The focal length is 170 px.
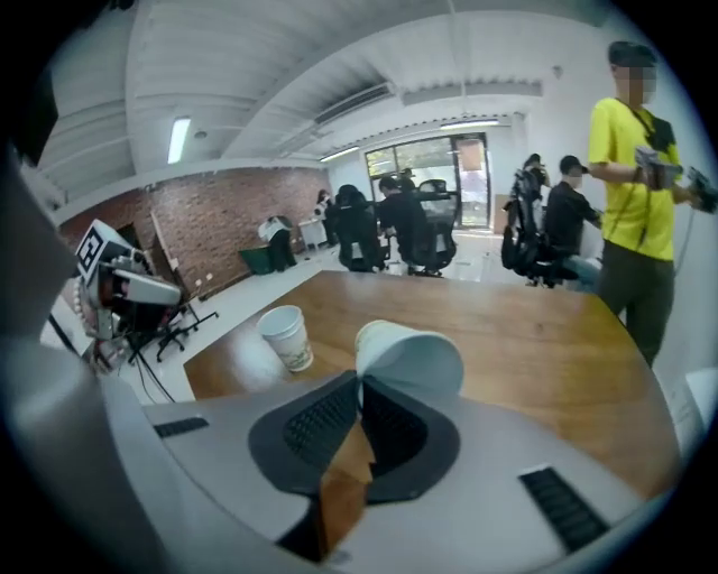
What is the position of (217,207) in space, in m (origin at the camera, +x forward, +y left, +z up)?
(2.645, 2.856, 1.547)

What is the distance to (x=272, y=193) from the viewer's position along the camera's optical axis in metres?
3.660

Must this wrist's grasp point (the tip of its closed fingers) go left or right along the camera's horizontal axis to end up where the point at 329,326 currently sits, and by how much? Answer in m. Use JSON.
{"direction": "left", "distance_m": 0.058}

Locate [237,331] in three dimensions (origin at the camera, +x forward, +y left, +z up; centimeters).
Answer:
(38.8, 32.5, -12.7)

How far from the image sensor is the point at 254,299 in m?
2.334

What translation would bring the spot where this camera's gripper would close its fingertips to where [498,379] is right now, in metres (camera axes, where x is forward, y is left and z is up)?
(0.075, -0.209, -0.084)

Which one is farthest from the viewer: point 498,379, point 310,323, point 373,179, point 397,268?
point 373,179

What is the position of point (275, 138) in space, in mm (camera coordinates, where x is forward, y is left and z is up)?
(2711, 1770, 3121)

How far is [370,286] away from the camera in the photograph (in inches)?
20.19

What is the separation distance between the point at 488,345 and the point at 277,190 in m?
4.913

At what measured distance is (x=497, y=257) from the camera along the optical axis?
224.4 centimetres

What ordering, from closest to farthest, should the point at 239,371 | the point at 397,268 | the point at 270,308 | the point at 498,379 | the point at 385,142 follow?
the point at 498,379
the point at 239,371
the point at 270,308
the point at 397,268
the point at 385,142

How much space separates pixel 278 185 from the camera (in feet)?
12.363

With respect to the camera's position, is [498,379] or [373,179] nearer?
[498,379]

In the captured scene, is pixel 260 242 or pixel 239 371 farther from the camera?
pixel 260 242

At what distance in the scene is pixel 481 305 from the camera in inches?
13.19

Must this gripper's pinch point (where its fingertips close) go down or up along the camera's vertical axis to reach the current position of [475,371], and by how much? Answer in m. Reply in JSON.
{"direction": "down", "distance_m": 0.077}

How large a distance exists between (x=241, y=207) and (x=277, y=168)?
1511 millimetres

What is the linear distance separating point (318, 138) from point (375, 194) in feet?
8.190

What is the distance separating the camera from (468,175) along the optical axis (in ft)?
11.352

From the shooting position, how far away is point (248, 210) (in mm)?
3245

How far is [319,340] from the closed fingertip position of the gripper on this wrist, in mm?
243

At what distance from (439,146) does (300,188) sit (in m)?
4.028

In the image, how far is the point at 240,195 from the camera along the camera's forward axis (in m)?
3.021

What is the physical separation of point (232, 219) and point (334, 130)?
9.050 ft

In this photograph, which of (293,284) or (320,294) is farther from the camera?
(293,284)

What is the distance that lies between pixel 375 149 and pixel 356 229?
14.684ft
